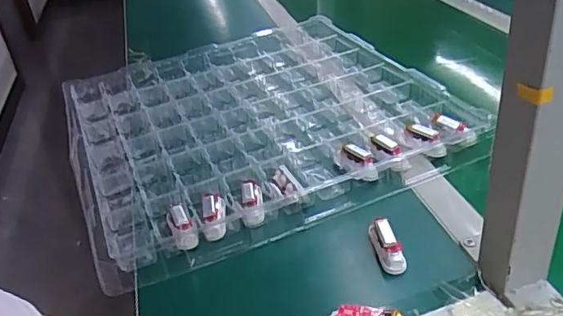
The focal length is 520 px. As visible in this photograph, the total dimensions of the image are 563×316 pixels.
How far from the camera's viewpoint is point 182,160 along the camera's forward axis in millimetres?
666

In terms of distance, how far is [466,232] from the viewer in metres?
0.502

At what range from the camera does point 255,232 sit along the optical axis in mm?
530

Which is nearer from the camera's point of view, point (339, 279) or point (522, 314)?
point (522, 314)

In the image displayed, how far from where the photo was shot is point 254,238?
20.73 inches

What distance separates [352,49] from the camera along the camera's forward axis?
0.834 metres

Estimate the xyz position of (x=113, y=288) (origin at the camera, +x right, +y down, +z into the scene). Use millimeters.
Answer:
(-155, 121, 480)

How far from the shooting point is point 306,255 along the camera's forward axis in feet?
1.675

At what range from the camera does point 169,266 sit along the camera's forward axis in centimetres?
50.3

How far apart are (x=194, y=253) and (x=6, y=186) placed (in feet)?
5.618

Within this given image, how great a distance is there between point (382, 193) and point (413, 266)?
111mm

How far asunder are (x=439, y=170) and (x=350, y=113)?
0.574 ft

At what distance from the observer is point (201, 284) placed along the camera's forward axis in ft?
1.613

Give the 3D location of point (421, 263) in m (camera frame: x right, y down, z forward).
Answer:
(0.127, 0.096, 0.476)

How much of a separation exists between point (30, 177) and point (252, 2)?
1188 mm

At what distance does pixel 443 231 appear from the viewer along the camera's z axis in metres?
0.511

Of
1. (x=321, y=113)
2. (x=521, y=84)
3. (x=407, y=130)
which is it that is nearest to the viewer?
(x=521, y=84)

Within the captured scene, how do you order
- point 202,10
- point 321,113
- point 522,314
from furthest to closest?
point 202,10 → point 321,113 → point 522,314

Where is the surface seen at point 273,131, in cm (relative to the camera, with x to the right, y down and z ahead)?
(-1.0, -3.5, 68.7)

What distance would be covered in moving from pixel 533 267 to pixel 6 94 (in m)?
2.353

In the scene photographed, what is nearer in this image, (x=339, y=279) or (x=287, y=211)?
(x=339, y=279)

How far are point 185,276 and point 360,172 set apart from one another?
0.221 meters

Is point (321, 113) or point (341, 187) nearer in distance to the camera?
point (341, 187)
